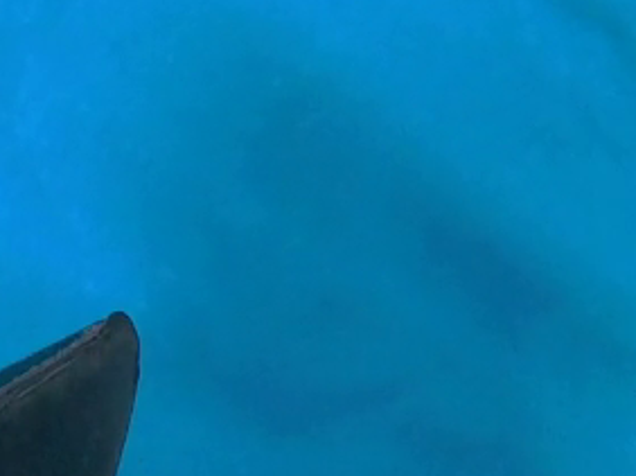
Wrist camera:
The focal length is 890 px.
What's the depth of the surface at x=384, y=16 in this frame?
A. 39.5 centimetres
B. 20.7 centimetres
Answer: B. 20.7 centimetres
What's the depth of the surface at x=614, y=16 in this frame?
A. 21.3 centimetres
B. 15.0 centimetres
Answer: A. 21.3 centimetres
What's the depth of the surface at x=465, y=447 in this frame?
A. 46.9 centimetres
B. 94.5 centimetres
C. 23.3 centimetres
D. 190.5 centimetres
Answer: C. 23.3 centimetres
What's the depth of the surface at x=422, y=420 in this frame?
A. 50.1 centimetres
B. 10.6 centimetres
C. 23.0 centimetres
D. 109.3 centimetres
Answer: C. 23.0 centimetres
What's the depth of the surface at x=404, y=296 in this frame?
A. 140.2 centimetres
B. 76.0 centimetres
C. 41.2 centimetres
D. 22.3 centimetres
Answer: D. 22.3 centimetres
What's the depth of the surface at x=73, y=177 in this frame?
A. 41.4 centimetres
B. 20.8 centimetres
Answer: B. 20.8 centimetres
